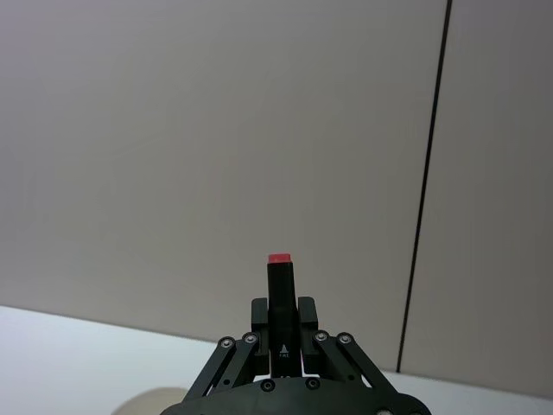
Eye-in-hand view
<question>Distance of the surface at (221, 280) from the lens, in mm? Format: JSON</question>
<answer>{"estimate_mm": 453}</answer>
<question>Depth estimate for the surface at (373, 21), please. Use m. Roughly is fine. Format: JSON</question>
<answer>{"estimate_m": 0.31}</answer>
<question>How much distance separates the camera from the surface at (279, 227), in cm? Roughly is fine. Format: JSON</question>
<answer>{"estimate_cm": 40}</answer>
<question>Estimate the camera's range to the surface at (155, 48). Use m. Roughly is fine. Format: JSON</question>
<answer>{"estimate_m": 0.36}</answer>
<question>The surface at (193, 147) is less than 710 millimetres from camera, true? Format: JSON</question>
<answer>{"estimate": true}</answer>
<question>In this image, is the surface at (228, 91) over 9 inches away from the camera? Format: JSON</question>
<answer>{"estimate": true}</answer>
